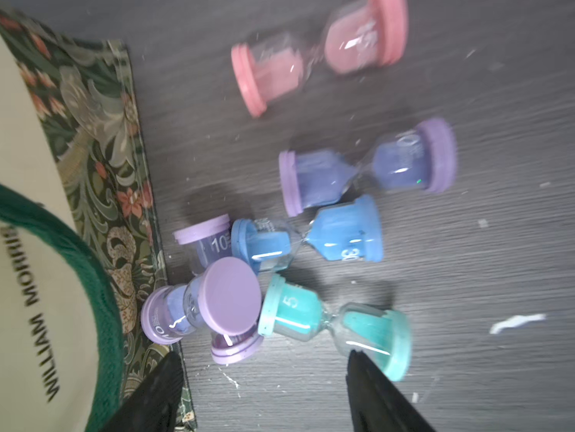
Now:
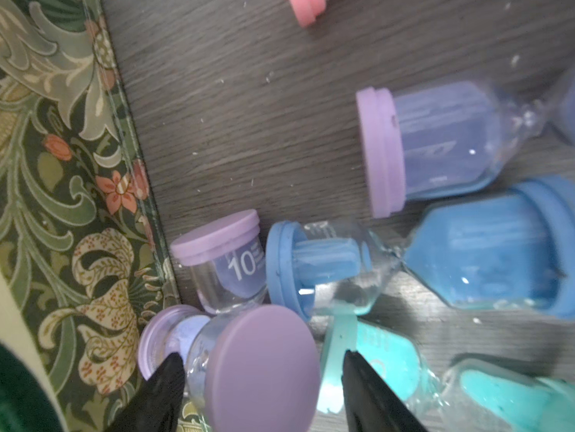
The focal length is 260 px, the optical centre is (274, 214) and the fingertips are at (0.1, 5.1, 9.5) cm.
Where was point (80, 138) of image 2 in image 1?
[109, 165]
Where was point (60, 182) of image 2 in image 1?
[102, 191]
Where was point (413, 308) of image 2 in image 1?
[320, 277]
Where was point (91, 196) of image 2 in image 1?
[115, 203]
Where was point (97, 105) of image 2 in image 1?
[122, 144]
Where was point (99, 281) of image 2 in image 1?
[118, 258]
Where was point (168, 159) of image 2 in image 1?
[169, 182]
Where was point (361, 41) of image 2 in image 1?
[287, 124]
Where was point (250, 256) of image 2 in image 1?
[224, 239]
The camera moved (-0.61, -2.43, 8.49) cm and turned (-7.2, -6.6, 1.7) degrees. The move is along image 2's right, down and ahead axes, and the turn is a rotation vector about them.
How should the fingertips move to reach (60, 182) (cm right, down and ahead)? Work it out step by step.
Same point in image 1: (102, 191)
Lens distortion: small
Without the rotation = (102, 191) rotated by (7.2, 6.6, -1.7) degrees = (139, 165)
Parallax in x = 139 − 60 = 79 px
Pixels from centre = 139 − 274 = -135 px
Depth = (focal length × move right − pixels from centre × move ahead) / parallax = (260 × (-0.61) − (-135) × 8.49) / 79 = (-158.6 − (-1146.15)) / 79 = 987.55 / 79 = 12.5 cm
Right of the camera = (x − centre x) × depth / focal length = (60 − 274) × 12.5 / 260 = -10.3 cm
Down from the camera = (y − centre y) × depth / focal length = (182 − 214) × 12.5 / 260 = -1.5 cm
From the fingertips = (right, down, depth) − fingertips = (-10.3, -1.5, 12.5) − (0.1, 5.1, 9.5) = (-10.4, -6.6, 3.0) cm
Would the fingertips close on that exact spot? no
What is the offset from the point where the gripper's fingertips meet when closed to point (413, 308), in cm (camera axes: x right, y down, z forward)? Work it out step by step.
Same point in image 1: (320, 277)
Lens distortion: small
Without the rotation = (320, 277) rotated by (7.2, 6.6, -1.7) degrees = (352, 243)
Parallax in y = 243 − 308 = -65 px
Pixels from centre = 243 − 214 = 29 px
Depth = (focal length × move down − pixels from centre × move ahead) / parallax = (260 × (-2.43) − 29 × 8.49) / (-65) = (-631.8 − 246.21) / (-65) = -878.01 / (-65) = 13.5 cm
Right of the camera ≈ 7.2 cm
Down from the camera ≈ 4.6 cm
From the fingertips = (right, down, depth) − fingertips = (7.2, 4.6, 13.5) − (0.1, 5.1, 9.5) = (7.1, -0.5, 4.0) cm
Would the fingertips close on that exact spot? no
